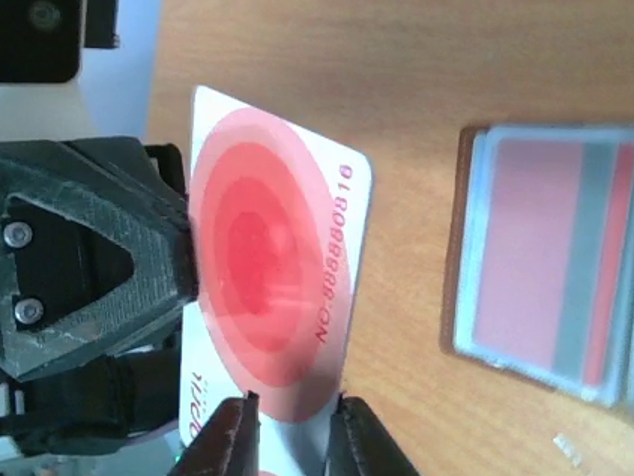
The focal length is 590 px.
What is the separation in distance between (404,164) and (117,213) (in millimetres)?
199

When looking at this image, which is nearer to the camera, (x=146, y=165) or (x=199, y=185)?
(x=199, y=185)

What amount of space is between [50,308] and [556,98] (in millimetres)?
197

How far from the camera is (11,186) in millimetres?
146

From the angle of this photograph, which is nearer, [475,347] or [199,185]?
[199,185]

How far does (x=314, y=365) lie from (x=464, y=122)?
0.671 ft

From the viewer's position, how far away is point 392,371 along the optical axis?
31.0 centimetres

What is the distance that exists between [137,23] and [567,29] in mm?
563

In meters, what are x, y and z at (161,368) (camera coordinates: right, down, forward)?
(-0.120, 0.100, 0.453)

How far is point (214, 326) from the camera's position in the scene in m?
0.120

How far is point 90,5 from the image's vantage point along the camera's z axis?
0.182 meters

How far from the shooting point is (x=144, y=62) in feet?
2.257

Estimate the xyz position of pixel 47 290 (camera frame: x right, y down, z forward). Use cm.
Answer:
(-7.3, 1.4, 15.7)

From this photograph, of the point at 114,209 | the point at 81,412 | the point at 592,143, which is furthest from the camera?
the point at 81,412

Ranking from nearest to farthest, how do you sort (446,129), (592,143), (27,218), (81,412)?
(27,218) → (592,143) → (446,129) → (81,412)

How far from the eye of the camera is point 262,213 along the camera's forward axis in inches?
3.96

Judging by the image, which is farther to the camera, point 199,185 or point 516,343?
point 516,343

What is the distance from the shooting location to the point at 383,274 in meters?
0.316

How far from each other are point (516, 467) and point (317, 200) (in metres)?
0.206

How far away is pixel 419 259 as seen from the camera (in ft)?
0.967

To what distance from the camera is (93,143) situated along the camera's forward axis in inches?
6.52

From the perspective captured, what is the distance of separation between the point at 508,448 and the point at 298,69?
257 mm

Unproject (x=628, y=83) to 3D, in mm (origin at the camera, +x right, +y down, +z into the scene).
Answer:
(110, -55, 210)
